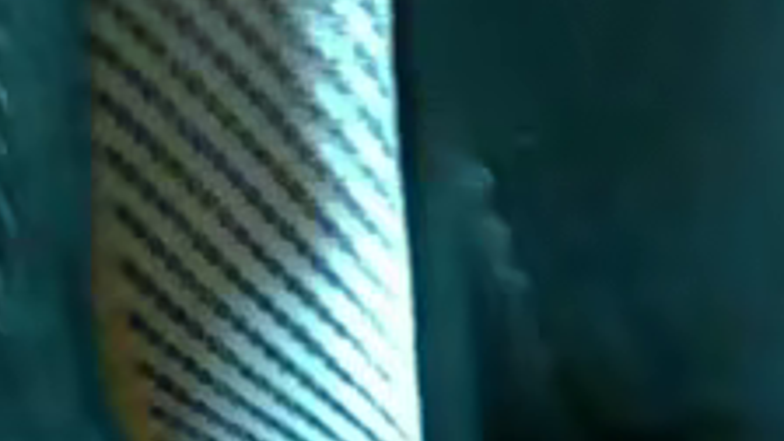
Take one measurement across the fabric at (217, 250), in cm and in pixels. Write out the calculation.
Physical size ≈ 2.5 cm
Edge pixels: (98, 261), (405, 235)
Size in pixels = sqrt((405 - 98)^2 + (261 - 235)^2) = 308 px
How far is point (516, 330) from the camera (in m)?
0.092
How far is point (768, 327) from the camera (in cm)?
8.8
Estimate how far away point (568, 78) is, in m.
0.087
